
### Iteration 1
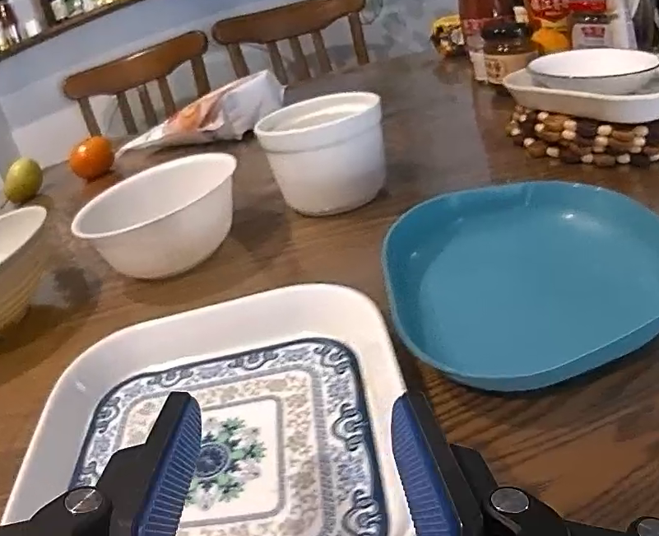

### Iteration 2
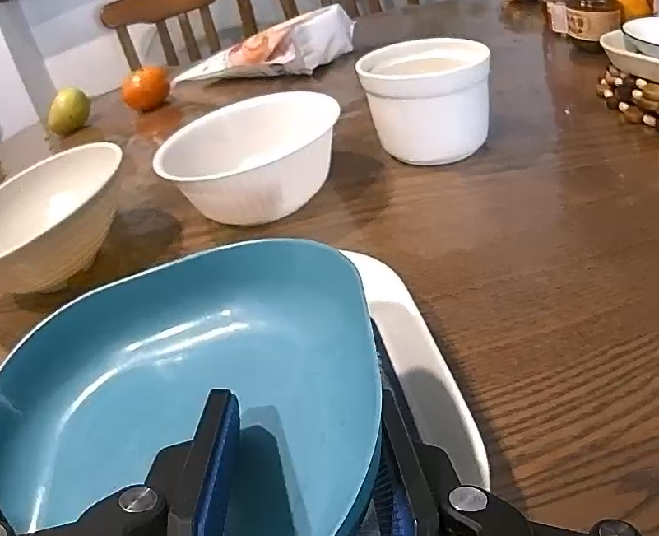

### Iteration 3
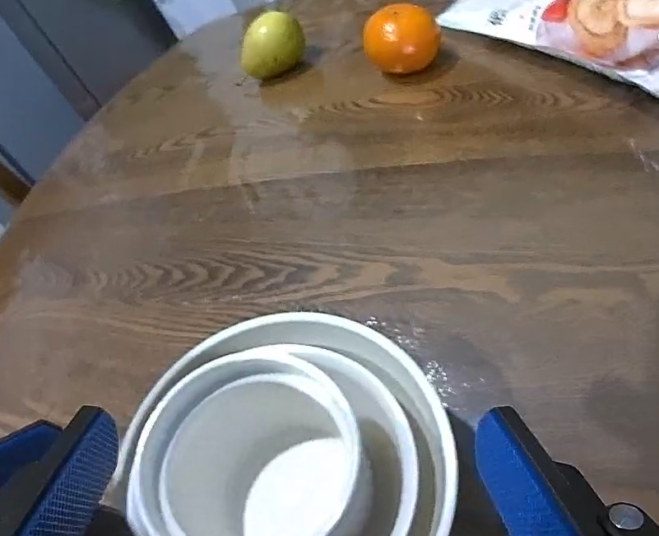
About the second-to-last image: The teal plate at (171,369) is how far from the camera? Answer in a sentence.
The depth is 0.154 meters.

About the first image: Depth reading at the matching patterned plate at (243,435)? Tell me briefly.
Around 0.175 meters.

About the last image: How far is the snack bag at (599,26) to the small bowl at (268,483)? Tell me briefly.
Around 0.326 meters, point to point.

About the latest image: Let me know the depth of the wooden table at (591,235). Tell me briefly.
Around 0.241 meters.

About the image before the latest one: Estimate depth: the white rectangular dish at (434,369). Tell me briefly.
0.155 meters from the camera.

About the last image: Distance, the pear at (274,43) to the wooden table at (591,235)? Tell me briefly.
0.300 meters

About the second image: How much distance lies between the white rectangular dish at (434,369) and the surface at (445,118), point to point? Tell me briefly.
Around 0.169 meters.

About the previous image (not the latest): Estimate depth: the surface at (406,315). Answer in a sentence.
Its depth is about 0.177 meters.

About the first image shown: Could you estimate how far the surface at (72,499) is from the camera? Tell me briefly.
About 0.071 meters from the camera.

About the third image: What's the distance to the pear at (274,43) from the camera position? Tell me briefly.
About 0.402 meters.

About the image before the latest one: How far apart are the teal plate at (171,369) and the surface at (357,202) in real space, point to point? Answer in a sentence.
The distance is about 0.163 meters.

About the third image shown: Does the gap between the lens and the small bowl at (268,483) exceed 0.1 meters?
yes

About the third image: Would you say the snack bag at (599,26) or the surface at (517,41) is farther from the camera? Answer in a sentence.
The surface at (517,41) is further away.

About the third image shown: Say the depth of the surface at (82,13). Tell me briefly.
Estimated at 1.051 meters.

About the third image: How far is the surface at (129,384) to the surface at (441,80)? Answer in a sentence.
I get 0.303 meters.

